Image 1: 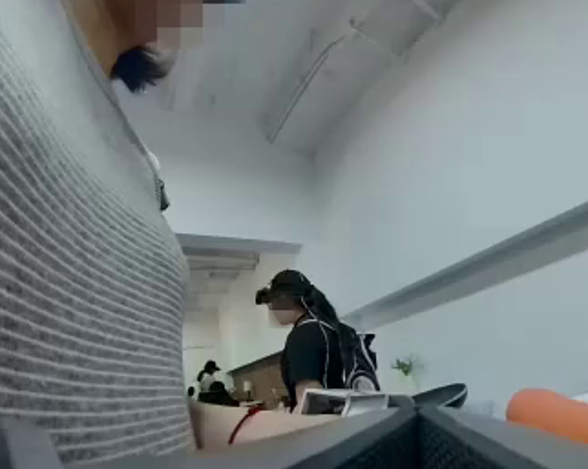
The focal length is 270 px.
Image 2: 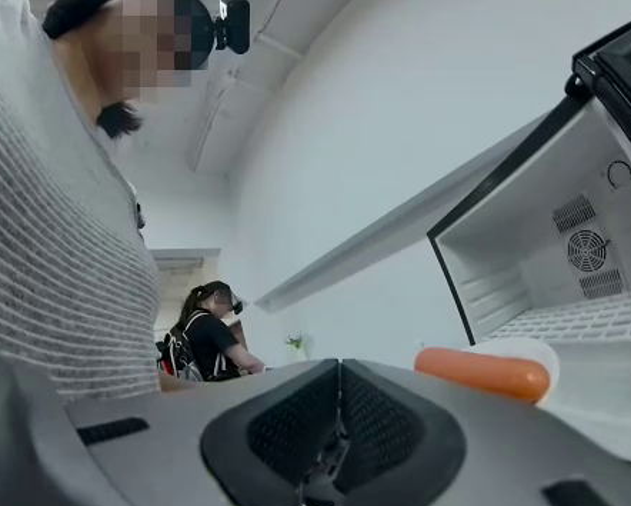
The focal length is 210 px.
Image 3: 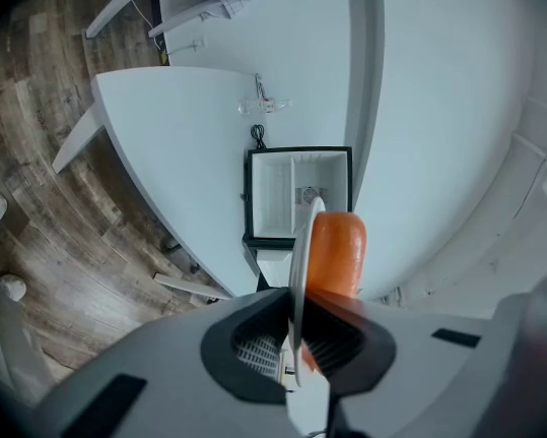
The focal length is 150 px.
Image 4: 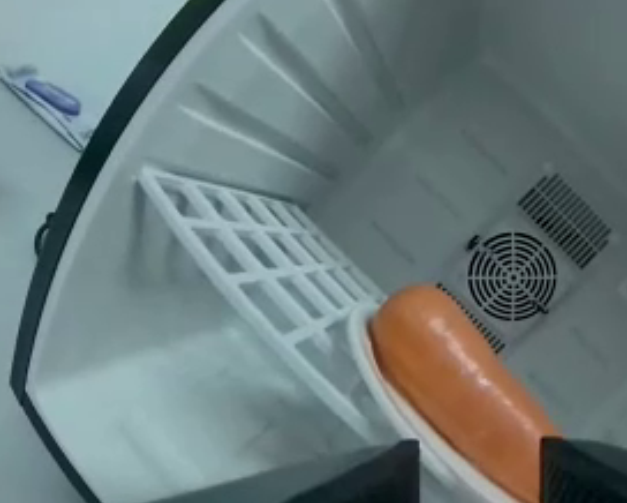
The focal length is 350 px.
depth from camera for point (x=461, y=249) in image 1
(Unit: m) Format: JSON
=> {"answer_m": 1.11}
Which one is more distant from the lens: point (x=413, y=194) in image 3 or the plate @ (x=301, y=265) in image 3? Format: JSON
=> {"answer": "point (x=413, y=194) in image 3"}
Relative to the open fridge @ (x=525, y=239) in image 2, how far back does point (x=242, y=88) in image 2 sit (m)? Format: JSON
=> {"answer_m": 1.11}
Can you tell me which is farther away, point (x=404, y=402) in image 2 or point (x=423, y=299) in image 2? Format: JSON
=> {"answer": "point (x=423, y=299) in image 2"}
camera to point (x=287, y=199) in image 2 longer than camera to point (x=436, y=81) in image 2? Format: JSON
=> {"answer": true}
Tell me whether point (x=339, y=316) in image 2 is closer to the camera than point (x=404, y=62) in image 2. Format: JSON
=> {"answer": false}
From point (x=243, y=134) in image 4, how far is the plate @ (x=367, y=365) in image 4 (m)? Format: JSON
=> {"answer_m": 0.14}
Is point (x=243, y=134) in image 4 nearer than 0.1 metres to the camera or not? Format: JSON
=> {"answer": false}
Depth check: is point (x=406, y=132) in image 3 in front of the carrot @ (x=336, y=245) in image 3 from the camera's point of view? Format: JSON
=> {"answer": false}
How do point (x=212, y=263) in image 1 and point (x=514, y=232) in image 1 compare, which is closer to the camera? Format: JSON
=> {"answer": "point (x=514, y=232) in image 1"}
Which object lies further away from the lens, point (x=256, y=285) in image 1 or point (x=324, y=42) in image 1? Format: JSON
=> {"answer": "point (x=256, y=285) in image 1"}
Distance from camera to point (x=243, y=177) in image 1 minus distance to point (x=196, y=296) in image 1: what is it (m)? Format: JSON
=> {"answer_m": -2.04}
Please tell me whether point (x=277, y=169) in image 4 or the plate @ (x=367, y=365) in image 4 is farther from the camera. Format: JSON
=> {"answer": "point (x=277, y=169) in image 4"}
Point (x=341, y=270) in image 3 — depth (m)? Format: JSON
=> {"answer_m": 0.10}
